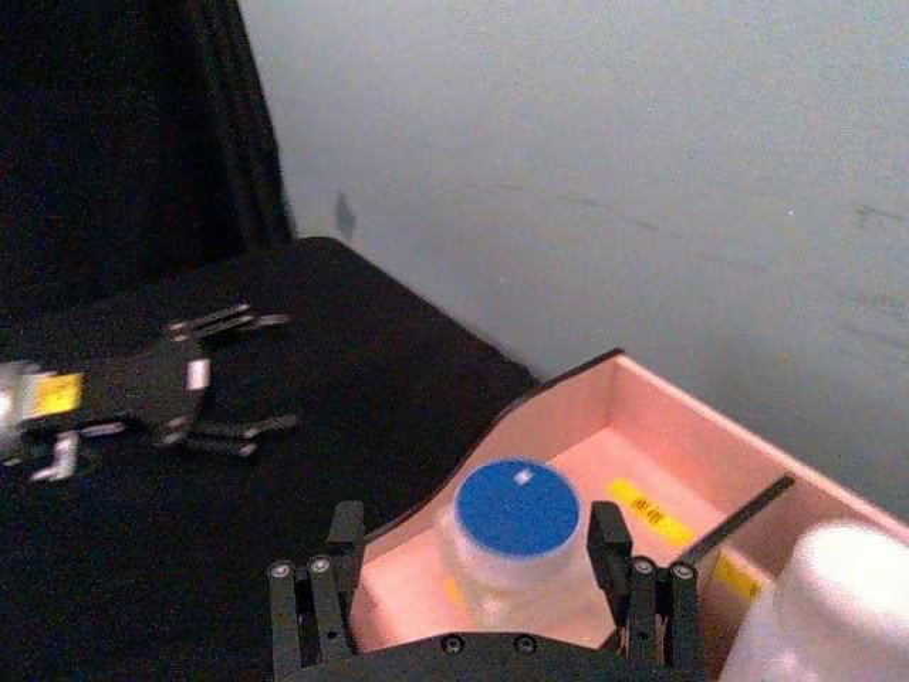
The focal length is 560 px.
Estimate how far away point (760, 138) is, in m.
0.29
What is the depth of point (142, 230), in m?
0.83
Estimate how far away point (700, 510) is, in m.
0.29
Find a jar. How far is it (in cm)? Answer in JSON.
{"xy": [520, 546], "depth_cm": 21.6}
